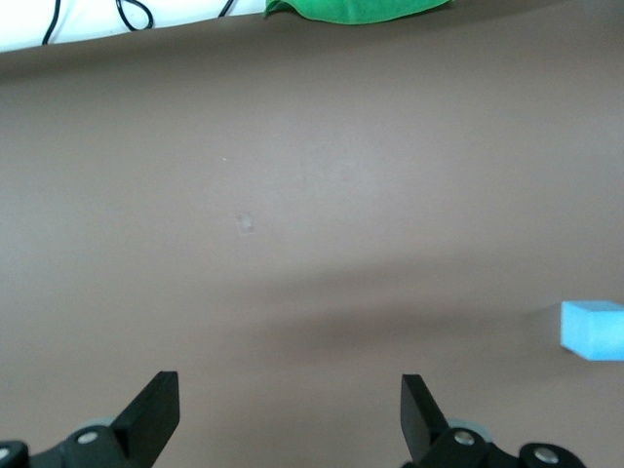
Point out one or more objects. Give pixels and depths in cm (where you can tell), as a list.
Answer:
- blue block [593, 331]: 46.9 cm
- green cloth [356, 9]

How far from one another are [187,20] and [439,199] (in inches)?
16.19

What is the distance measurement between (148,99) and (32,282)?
310 millimetres

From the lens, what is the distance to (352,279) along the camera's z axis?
51.9 cm

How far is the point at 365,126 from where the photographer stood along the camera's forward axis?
49.7cm

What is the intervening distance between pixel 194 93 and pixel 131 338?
356mm

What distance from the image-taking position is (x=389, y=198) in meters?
0.504

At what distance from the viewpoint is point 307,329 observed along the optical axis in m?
0.530

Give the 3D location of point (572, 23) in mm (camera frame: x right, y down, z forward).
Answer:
(326, -271, 475)

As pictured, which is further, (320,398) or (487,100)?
(320,398)

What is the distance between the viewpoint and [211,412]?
0.539 m

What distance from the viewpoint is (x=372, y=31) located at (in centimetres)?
48.9

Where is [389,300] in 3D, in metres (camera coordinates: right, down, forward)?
(0.102, 0.086, 0.517)

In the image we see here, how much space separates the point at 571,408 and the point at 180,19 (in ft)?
2.451

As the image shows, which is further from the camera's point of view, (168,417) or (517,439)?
(517,439)

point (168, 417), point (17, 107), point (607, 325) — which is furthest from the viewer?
point (17, 107)

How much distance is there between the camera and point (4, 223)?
533 millimetres

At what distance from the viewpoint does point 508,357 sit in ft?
1.688
